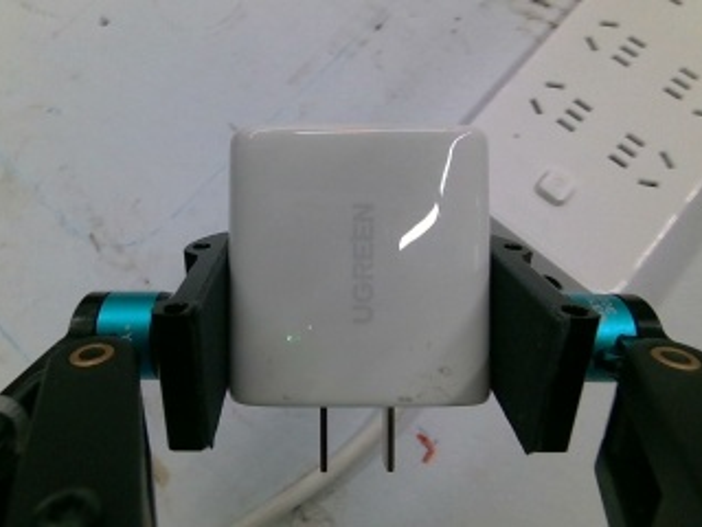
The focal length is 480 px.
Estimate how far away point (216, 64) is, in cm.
24.9
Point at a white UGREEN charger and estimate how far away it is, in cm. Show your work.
Position in the image: (358, 229)
Edges: (359, 128), (359, 405)
Size in pixels = 405 - 128 = 277 px
Real size ≈ 5.3 cm
Depth = focal length * real size / size in pixels = 480 * 5.3 / 277 = 9.2 cm
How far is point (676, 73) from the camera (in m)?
0.203
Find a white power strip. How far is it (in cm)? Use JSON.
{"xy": [615, 124], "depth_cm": 19.8}
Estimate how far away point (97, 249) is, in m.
0.224
